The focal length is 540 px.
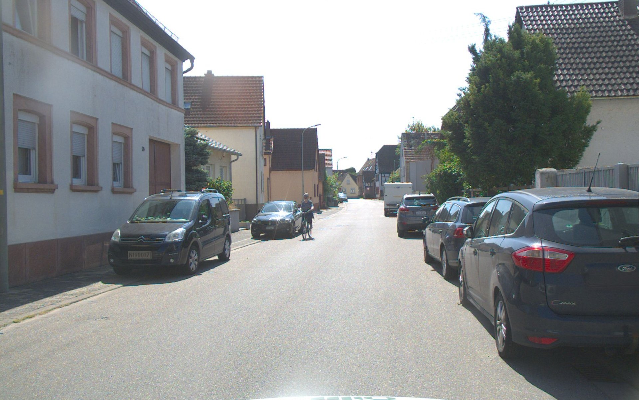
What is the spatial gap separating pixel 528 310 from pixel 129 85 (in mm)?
12912

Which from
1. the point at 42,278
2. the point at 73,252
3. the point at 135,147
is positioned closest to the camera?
the point at 42,278

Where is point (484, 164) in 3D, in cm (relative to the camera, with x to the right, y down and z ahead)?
(534, -102, 1800)

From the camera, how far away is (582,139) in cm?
1778

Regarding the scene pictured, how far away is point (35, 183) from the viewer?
1114 centimetres

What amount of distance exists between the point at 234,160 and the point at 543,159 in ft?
84.4

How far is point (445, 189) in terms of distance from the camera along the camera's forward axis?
88.9ft

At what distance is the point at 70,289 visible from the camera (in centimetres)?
1006

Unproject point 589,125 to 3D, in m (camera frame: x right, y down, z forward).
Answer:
(9.09, -2.32, 18.44)

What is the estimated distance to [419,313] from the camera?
7.20 metres

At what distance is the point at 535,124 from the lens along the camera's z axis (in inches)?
668

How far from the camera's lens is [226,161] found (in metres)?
32.9

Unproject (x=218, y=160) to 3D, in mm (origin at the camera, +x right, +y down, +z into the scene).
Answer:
(-6191, -2005, 31236)

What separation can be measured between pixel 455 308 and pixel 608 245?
3324 millimetres

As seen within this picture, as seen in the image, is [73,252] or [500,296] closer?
[500,296]

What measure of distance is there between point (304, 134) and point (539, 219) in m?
57.1

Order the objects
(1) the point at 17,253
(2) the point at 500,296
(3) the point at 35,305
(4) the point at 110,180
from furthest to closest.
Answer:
1. (4) the point at 110,180
2. (1) the point at 17,253
3. (3) the point at 35,305
4. (2) the point at 500,296

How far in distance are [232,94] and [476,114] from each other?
2639 cm

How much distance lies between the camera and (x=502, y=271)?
5489 millimetres

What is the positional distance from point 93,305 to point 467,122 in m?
15.0

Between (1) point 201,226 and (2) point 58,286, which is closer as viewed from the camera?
(2) point 58,286

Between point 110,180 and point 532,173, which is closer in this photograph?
point 110,180

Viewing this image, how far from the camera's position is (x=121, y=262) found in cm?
1111
